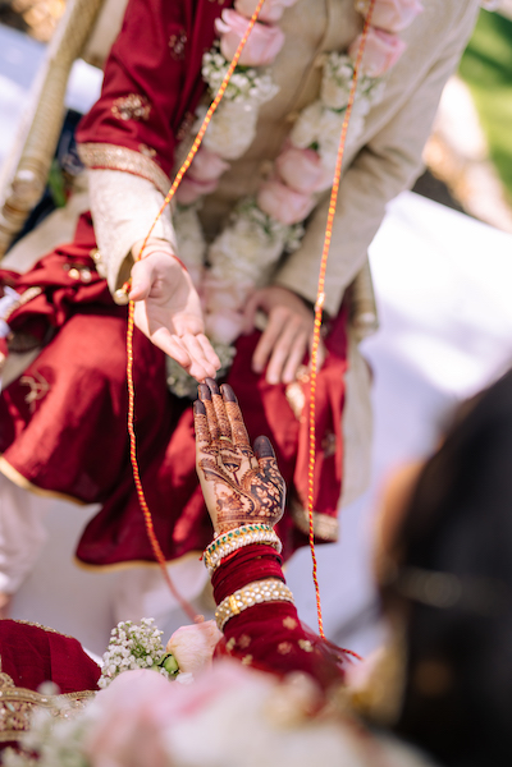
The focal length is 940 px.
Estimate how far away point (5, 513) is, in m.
1.296
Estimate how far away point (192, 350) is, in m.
1.072
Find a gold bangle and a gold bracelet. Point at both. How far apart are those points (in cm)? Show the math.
Gold bangle: pixel (238, 542), depth ≈ 88.0 cm
Gold bracelet: pixel (252, 598), depth ≈ 83.9 cm
Gap in the image plane ≈ 4.5 cm
Depth gap = 88.0 - 83.9 = 4.1 cm
Total distance = sqrt(gap in the image plane^2 + depth gap^2) = sqrt(4.5^2 + 4.1^2) = 6.1 cm
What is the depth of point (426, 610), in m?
0.645
